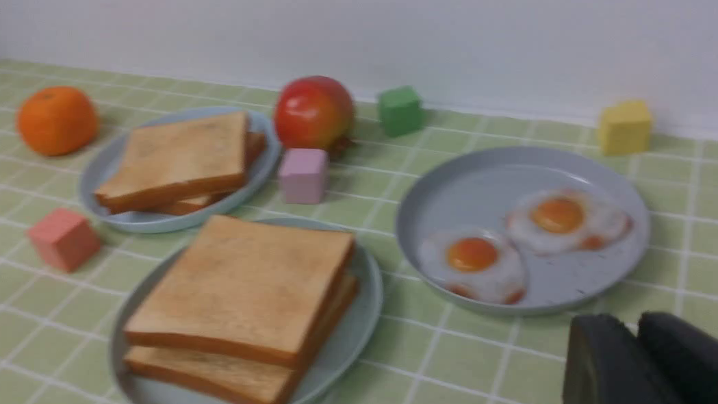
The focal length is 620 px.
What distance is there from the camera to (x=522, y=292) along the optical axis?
0.423 metres

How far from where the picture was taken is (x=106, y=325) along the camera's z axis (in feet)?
1.522

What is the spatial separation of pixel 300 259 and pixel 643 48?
13.66 inches

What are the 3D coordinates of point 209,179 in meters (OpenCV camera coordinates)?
(-0.127, -0.020, 0.535)

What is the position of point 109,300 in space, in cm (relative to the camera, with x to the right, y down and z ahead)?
(-19.2, 7.6, 48.4)

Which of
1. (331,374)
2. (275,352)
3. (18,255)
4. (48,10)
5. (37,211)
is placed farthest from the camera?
(48,10)

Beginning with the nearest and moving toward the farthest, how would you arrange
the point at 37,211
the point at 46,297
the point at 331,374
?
the point at 331,374 → the point at 46,297 → the point at 37,211

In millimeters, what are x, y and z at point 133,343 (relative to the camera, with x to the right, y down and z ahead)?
(-143, 90, 398)

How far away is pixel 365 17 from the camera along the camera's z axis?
622mm

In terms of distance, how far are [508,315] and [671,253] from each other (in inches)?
5.32

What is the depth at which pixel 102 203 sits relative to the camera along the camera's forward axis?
0.561m

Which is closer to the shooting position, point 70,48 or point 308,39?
point 308,39

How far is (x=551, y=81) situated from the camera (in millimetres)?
582

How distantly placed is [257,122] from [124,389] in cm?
32.0

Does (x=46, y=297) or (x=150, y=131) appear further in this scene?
(x=150, y=131)

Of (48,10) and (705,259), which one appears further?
(48,10)

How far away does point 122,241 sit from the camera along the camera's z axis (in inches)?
21.24

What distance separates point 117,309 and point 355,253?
18.5 centimetres

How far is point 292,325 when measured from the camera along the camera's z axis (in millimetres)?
384

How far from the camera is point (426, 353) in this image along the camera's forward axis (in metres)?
0.403

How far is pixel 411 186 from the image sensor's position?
54.4 centimetres

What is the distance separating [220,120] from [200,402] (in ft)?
0.976

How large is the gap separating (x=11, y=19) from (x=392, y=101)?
0.561 metres
